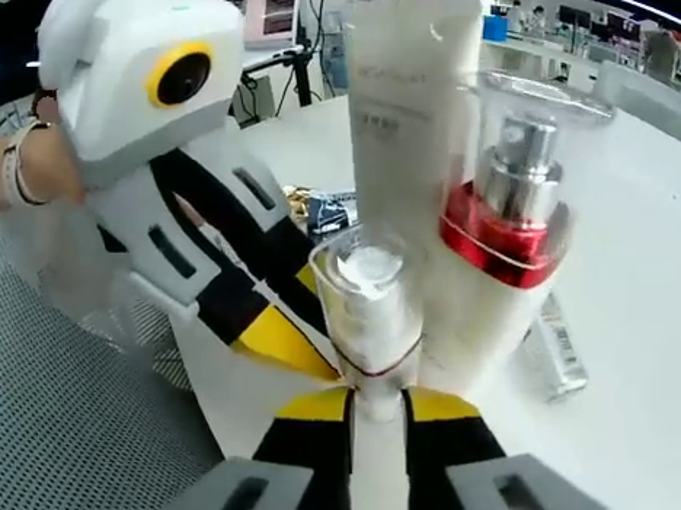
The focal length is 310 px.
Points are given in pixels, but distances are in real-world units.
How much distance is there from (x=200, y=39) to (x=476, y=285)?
11.7 centimetres

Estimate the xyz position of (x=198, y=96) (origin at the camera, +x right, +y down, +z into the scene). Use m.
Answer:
(-0.056, -0.059, 0.097)

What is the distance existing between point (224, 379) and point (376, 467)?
0.114m

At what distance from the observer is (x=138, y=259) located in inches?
3.86

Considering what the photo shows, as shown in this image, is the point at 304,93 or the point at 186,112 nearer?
the point at 186,112

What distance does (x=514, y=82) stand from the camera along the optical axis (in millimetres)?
57

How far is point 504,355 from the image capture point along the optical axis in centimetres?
10.4

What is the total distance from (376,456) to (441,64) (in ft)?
0.586

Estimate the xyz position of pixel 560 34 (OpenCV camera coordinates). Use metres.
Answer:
(3.204, -3.443, 2.828)

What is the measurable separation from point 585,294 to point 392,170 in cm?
20.5

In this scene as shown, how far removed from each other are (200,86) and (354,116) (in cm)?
6.1

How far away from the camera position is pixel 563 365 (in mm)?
129

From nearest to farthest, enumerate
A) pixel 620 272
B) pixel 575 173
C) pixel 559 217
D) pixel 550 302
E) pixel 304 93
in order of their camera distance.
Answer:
1. pixel 559 217
2. pixel 550 302
3. pixel 620 272
4. pixel 575 173
5. pixel 304 93

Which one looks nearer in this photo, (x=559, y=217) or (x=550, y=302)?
(x=559, y=217)

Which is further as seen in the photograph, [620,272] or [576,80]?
[576,80]

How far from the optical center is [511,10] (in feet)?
11.196

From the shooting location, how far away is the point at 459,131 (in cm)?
7.8

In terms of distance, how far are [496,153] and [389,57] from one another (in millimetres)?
48

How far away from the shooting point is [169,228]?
10.9 centimetres

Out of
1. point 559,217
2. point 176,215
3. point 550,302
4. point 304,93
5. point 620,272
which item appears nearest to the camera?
point 559,217

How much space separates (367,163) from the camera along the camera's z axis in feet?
0.372

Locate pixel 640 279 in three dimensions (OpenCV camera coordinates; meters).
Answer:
(0.273, 0.024, 0.180)

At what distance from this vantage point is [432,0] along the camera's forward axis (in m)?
0.061
